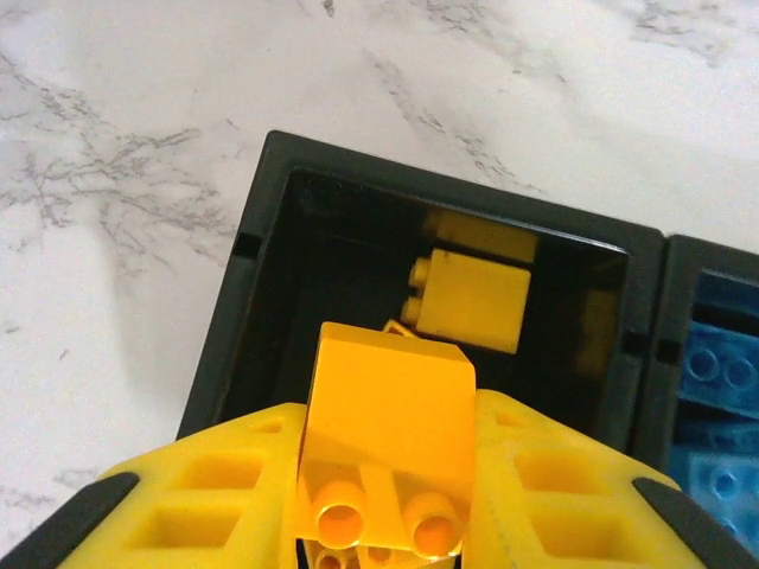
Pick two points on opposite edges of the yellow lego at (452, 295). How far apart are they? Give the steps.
True size ≈ 4.3 cm
Edge pixels: (414, 287), (523, 312)
Size in pixels = √((523 − 414)² + (312 − 287)²) = 112 px
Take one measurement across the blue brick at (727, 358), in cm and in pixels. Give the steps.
True size ≈ 3.1 cm
Edge pixels: (715, 407), (734, 332)
Size in pixels = √((734 − 715)² + (407 − 332)²) = 77 px
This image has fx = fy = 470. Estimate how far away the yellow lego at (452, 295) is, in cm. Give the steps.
Depth = focal length × true size / size in pixels = 470 × 4.3 / 112 = 18.0 cm
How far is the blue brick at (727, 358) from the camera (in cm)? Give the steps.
Depth = focal length × true size / size in pixels = 470 × 3.1 / 77 = 18.9 cm
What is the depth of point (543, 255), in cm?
15.5
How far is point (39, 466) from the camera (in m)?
0.194
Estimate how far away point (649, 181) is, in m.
0.220
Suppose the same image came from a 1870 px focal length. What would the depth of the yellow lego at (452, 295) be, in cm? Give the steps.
Depth = focal length × true size / size in pixels = 1870 × 4.3 / 112 = 71.8 cm
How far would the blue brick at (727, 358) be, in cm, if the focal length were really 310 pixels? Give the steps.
Depth = focal length × true size / size in pixels = 310 × 3.1 / 77 = 12.5 cm
